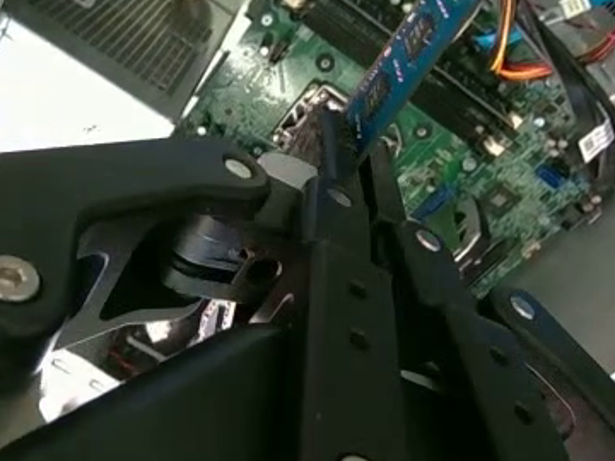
Question: how far the motherboard near (468, 140) from the spot at (586, 444)
Report lengths in cm.
Answer: 32.9 cm

Question: Say whether the spot at (226, 443) sits closer to the lens than the motherboard near (468, 140) does.
Answer: Yes

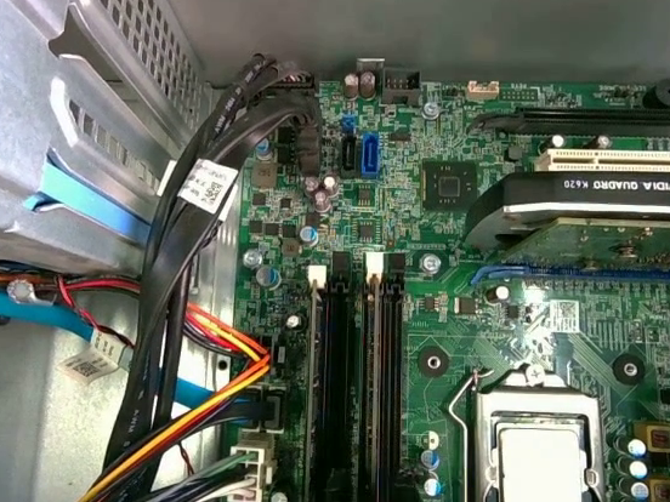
Question: how far the spot at (358, 351) from the graphics card near (608, 195)
Report lengths in cm.
Answer: 9.9 cm

Question: Say whether the spot at (642, 36) sits closer to the lens than the spot at (602, 182) does.
Answer: No

